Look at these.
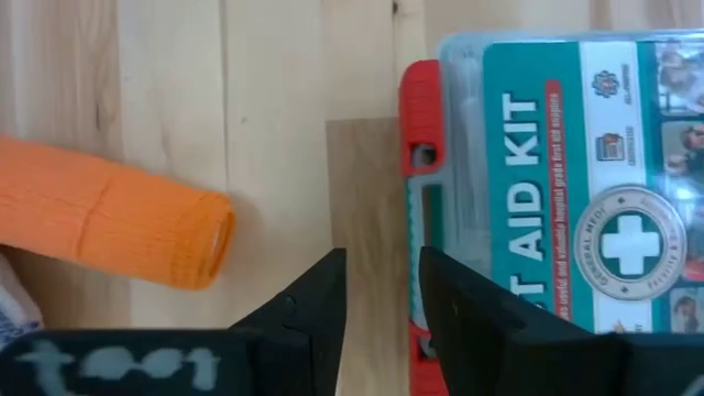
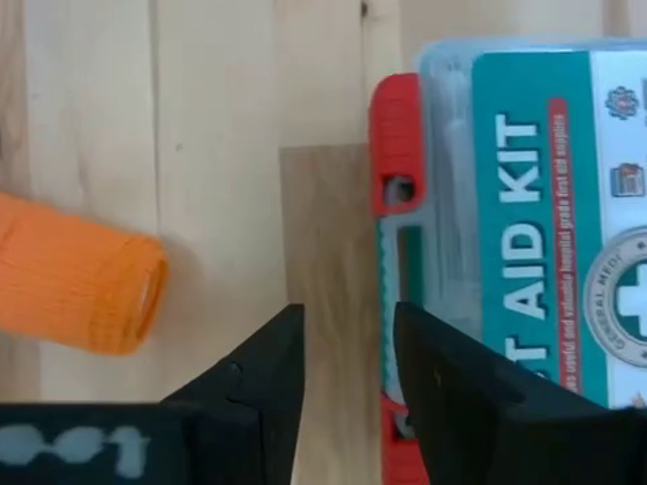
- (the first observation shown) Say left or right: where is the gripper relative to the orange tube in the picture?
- Right.
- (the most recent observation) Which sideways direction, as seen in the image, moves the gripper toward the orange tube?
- Left.
